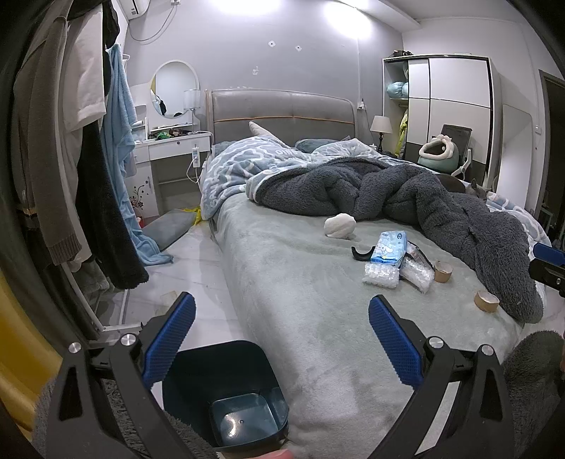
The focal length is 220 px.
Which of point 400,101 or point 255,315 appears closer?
point 255,315

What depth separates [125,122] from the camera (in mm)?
674

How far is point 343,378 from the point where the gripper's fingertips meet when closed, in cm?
16.7

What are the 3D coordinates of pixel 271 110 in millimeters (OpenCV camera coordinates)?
(-86, -1087, 1699)

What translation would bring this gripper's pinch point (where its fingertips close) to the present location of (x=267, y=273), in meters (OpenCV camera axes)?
(-0.025, 0.040, 0.279)

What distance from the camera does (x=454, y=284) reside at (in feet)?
1.016

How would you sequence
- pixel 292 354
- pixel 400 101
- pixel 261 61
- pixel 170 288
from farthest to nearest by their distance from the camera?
pixel 400 101 > pixel 261 61 > pixel 170 288 > pixel 292 354

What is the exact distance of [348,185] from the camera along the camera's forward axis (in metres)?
0.568

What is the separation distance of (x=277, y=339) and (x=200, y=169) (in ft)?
5.091

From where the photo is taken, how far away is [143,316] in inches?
30.11

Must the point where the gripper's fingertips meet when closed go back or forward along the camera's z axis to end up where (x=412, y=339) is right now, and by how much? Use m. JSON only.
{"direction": "back", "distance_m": 0.062}

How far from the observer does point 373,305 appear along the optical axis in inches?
4.14

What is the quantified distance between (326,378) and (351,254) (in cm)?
26.2

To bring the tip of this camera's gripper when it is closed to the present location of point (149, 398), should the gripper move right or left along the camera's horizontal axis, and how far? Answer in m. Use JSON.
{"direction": "left", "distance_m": 0.038}

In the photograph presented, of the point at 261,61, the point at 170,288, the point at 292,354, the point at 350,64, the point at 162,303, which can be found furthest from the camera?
the point at 350,64

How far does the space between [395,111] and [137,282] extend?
3208mm

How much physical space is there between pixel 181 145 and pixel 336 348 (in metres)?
1.636

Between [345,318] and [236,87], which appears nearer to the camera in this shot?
[345,318]

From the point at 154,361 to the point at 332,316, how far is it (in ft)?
0.859

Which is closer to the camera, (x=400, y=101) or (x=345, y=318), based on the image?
(x=345, y=318)

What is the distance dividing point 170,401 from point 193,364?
113mm

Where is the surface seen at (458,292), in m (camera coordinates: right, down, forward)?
(0.325, 0.107, 0.286)

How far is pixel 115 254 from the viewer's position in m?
0.474

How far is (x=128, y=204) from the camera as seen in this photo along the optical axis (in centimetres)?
103.1

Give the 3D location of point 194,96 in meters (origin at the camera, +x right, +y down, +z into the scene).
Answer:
(-0.688, -1.089, 1.371)

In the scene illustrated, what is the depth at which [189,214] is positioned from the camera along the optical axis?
1.563 metres

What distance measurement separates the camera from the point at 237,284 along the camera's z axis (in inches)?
21.29
